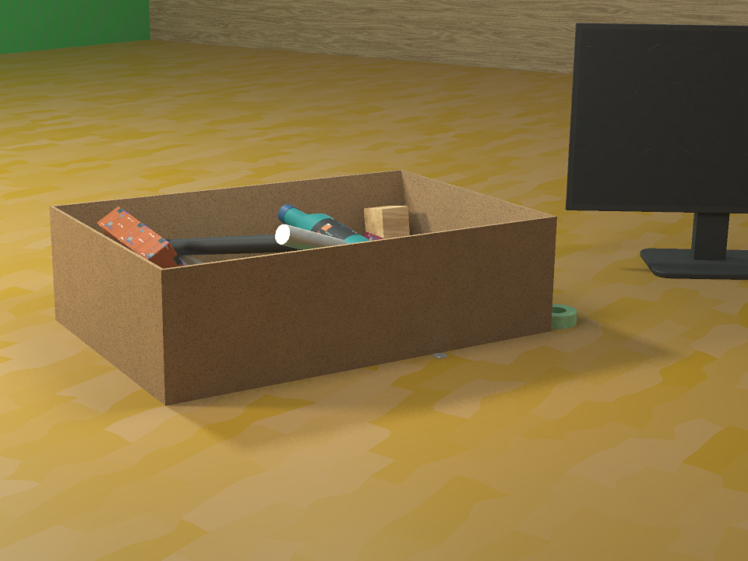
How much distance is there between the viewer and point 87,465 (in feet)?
4.60

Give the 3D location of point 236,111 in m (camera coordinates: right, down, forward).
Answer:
(-0.416, -0.511, 3.947)

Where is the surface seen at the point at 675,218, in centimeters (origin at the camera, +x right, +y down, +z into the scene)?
(60.4, -12.4, 261.5)

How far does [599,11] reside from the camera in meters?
4.93

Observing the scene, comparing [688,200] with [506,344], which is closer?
[506,344]

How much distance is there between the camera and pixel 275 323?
1.63 metres

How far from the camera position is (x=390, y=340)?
5.693ft

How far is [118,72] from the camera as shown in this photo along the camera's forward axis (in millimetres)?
4869

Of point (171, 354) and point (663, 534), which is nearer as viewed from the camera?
point (663, 534)

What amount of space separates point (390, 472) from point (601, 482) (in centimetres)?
22.4

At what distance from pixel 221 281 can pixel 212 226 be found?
1.420ft

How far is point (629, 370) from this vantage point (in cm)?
172.6

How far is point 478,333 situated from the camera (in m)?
1.81

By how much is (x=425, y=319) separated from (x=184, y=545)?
61.7 cm

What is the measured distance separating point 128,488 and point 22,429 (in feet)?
0.70

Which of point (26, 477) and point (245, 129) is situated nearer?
point (26, 477)

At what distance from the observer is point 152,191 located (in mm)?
2797
